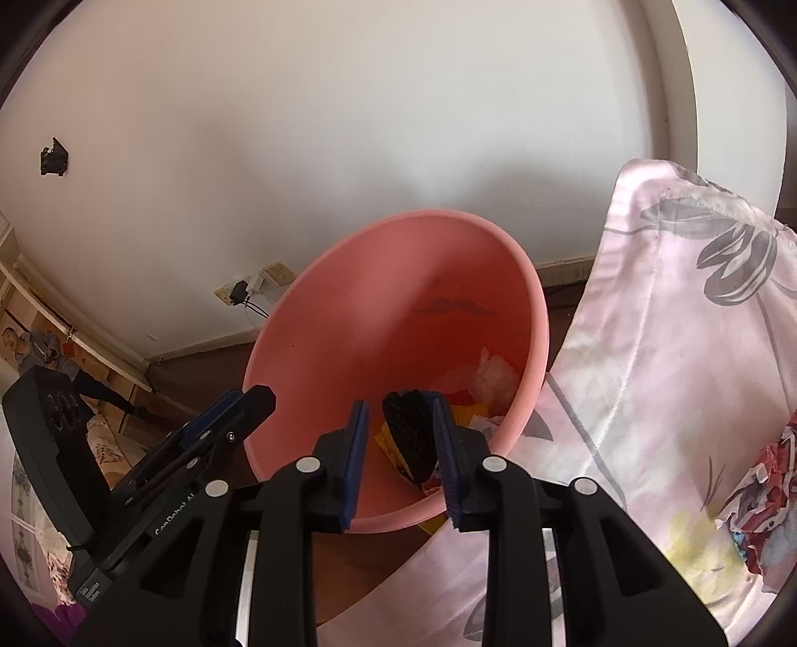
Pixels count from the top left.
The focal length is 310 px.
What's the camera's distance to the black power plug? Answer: 0.879 m
